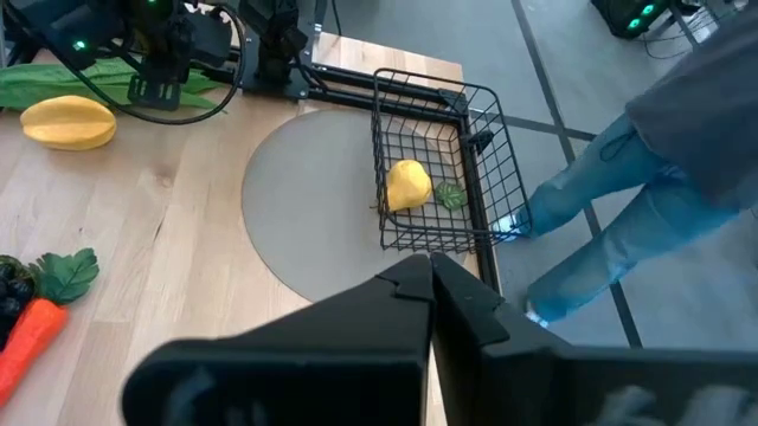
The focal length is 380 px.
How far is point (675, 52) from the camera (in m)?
3.235
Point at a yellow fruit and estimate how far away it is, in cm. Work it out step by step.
Pixel: (69, 123)
Opposite edges: (68, 96), (68, 149)
Size in the image = 149 - 96 = 53 px
Real size ~ 6.9 cm
Distance = focal length * real size / size in the image = 380 * 6.9 / 53 = 49.5 cm
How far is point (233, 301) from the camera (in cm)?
49.4
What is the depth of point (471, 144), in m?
0.744
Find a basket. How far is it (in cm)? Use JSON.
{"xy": [438, 122], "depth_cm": 76.7}
